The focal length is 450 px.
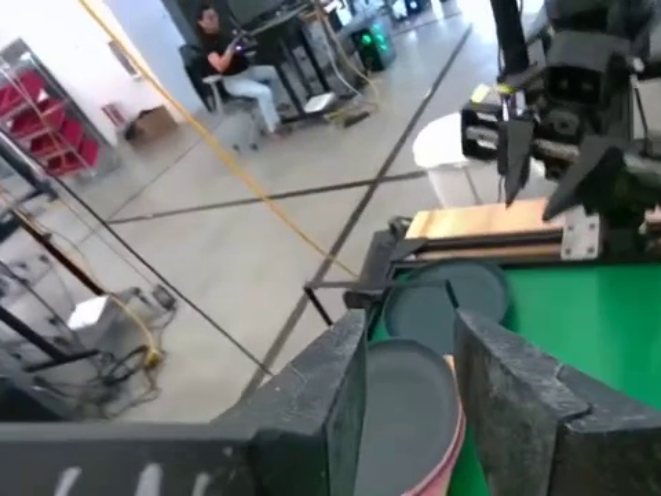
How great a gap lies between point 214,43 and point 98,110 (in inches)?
107.00

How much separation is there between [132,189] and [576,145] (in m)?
5.180

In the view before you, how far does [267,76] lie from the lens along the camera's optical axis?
4.054 metres

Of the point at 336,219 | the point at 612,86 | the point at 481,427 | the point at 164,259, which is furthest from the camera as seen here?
the point at 164,259

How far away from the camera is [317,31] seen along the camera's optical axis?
12.813 feet

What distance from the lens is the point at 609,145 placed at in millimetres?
333

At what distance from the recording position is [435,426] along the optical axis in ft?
1.486

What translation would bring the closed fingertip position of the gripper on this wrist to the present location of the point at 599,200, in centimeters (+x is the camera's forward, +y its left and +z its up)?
(25.1, -20.9, 6.1)

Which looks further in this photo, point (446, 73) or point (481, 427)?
point (446, 73)

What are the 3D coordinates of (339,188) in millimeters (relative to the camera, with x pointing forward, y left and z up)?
(2944, -65, 392)

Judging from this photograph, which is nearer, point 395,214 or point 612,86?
point 612,86

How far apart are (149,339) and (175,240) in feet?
3.631

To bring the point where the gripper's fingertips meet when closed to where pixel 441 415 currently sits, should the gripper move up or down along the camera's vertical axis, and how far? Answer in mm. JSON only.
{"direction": "down", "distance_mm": 155}

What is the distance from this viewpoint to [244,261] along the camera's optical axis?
2.804m

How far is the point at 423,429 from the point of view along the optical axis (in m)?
0.461

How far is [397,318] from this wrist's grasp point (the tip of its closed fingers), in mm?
601

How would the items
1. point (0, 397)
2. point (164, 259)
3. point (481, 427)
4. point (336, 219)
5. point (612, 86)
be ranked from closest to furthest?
point (481, 427), point (612, 86), point (0, 397), point (336, 219), point (164, 259)

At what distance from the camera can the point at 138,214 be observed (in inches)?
168.83

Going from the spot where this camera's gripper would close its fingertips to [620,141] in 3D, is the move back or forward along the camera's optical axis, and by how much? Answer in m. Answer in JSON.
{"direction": "forward", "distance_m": 0.227}

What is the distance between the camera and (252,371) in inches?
80.28

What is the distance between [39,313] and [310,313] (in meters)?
1.992

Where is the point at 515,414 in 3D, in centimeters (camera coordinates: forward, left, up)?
(7.1, -3.1, -2.8)

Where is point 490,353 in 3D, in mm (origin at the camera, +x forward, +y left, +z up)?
(79, -29, -19)

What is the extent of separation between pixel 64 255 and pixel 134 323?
535 millimetres

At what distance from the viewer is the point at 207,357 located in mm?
2266

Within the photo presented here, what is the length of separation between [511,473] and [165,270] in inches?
131.18

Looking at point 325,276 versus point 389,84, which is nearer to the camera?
point 325,276
